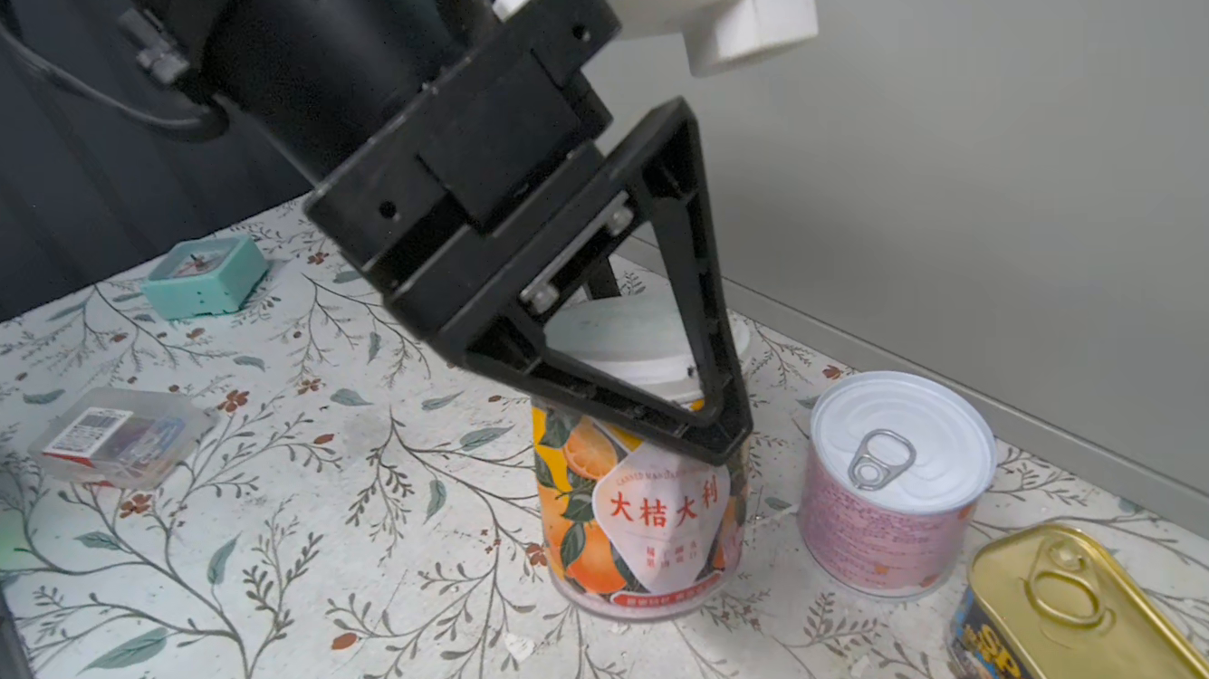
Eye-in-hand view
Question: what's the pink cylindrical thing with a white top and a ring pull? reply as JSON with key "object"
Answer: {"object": "can"}

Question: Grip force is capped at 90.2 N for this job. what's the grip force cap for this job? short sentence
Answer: The grip force cap is 90.2 N.

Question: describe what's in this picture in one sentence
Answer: A robot gripper hangs over a floral-patterned tabletop holding a few food tins, a clear plastic container and a small teal item, with a plain grey wall behind.

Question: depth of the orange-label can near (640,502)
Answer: From the lens, the orange-label can near (640,502) is about 16.2 centimeters away.

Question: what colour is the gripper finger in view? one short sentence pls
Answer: The gripper finger is black.

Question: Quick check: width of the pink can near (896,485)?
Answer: In reality, the pink can near (896,485) is 6.7 centimeters wide.

